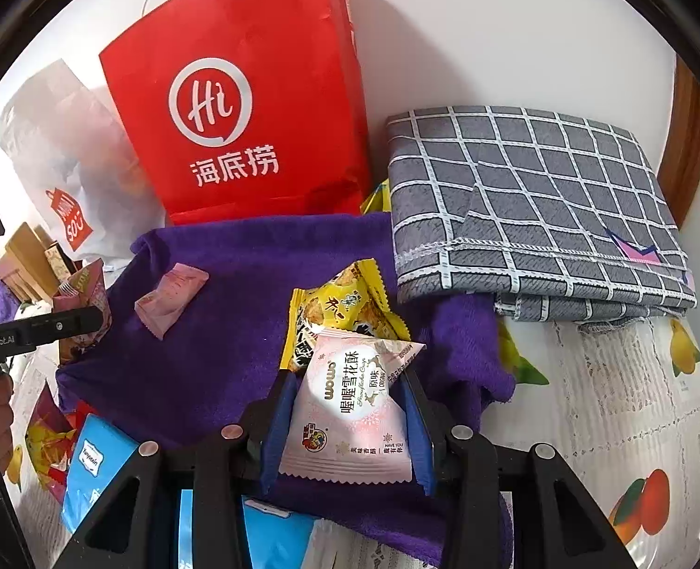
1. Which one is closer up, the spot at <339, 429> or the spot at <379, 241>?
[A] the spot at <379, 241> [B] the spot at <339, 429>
[B] the spot at <339, 429>
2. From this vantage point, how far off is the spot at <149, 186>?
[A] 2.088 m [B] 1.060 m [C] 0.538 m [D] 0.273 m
[D] 0.273 m
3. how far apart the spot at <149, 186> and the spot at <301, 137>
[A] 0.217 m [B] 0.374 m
[A] 0.217 m
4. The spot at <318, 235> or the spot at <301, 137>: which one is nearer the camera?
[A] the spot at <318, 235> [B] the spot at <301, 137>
[B] the spot at <301, 137>
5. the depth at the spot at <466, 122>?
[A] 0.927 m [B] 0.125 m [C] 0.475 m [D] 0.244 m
[D] 0.244 m
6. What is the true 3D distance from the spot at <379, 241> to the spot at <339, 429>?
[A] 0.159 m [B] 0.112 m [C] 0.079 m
[A] 0.159 m
